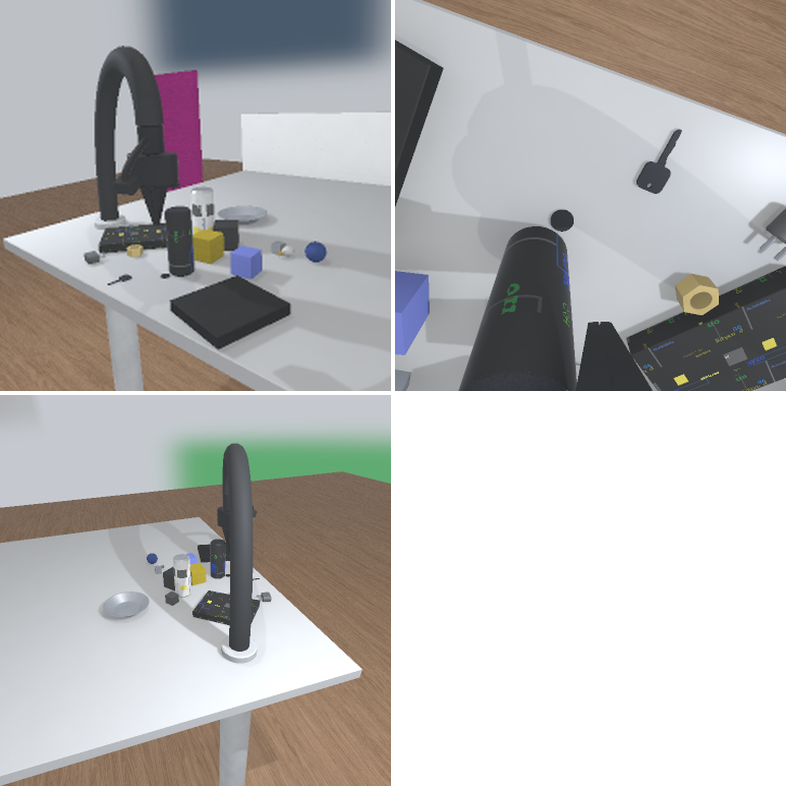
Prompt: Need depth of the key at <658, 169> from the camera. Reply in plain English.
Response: Roughly 21.0 cm from the viewpoint.

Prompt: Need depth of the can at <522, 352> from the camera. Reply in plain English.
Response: Roughly 10.3 cm from the viewpoint.

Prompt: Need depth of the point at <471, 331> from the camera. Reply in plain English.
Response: Roughly 24.6 cm from the viewpoint.

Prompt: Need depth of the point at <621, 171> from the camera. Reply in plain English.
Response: Roughly 21.0 cm from the viewpoint.

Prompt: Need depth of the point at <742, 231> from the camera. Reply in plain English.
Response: Roughly 24.4 cm from the viewpoint.

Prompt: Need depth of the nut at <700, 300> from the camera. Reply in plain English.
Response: Roughly 25.6 cm from the viewpoint.

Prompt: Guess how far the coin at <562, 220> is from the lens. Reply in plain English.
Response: Around 21.5 cm.

